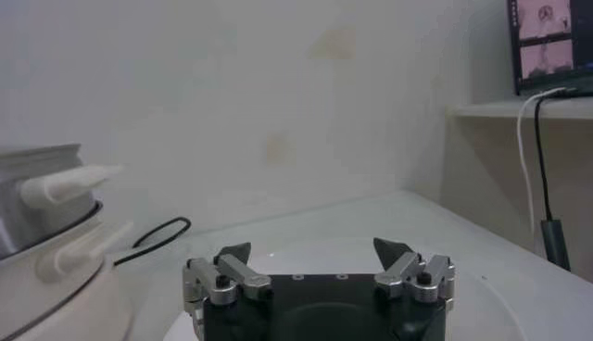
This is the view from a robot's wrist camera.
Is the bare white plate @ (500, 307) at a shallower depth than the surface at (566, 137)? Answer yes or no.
yes
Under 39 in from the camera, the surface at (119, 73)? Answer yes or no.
yes
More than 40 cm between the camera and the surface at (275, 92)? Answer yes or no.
yes
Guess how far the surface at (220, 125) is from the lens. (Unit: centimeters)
59.1 cm from the camera.
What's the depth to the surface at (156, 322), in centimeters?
The depth is 36.6 cm.
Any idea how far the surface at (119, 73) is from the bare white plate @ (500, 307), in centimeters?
Best guess: 64.7 cm.
